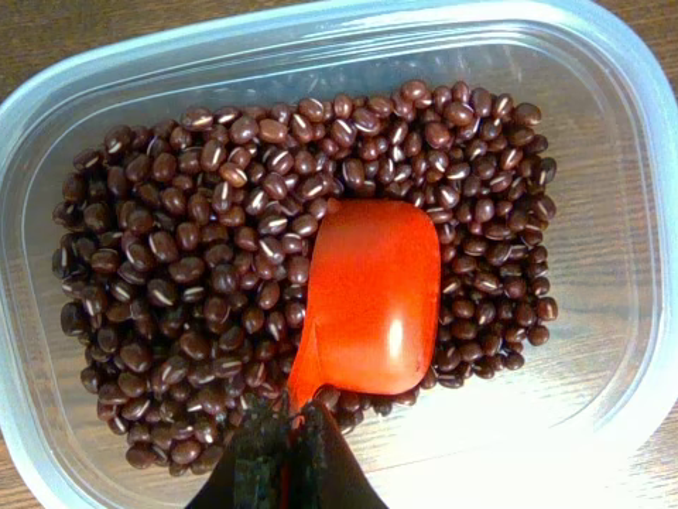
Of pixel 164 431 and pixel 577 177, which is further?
pixel 577 177

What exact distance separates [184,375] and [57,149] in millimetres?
62

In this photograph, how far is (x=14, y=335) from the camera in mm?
95

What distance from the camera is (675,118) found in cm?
11.0

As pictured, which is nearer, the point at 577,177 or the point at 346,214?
the point at 346,214

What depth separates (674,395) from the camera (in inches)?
4.53

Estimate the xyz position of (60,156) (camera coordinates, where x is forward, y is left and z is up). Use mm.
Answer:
(100, 64, 23)

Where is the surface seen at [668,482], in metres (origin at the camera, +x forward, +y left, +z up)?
(0.203, -0.136, -0.095)

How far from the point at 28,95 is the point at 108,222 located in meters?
0.034

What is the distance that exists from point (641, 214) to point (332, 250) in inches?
2.91

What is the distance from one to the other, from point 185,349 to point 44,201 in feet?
0.160

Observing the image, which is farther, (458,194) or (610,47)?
(458,194)

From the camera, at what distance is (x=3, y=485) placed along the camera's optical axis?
0.162 m

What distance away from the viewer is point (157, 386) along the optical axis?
0.111 meters

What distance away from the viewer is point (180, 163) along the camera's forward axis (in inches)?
4.43

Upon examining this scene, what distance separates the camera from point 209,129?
0.115m

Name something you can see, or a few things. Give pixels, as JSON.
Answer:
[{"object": "orange scoop", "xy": [370, 306]}]

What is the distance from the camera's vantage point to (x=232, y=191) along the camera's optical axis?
0.114m
